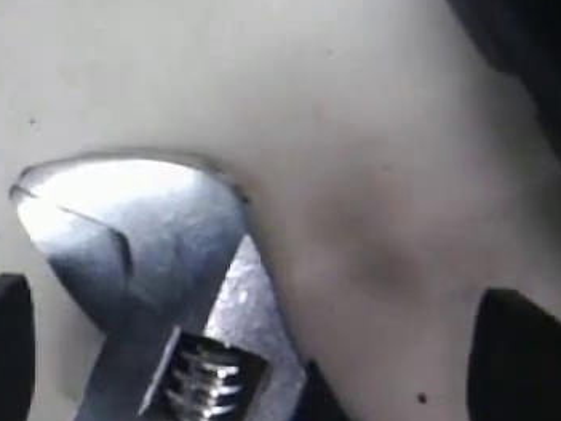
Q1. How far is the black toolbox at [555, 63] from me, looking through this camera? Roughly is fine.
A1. Around 11 cm

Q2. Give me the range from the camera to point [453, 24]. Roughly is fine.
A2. Around 12 cm

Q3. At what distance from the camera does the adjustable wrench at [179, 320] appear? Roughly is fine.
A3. Around 13 cm

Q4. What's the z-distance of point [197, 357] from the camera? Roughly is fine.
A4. Around 13 cm

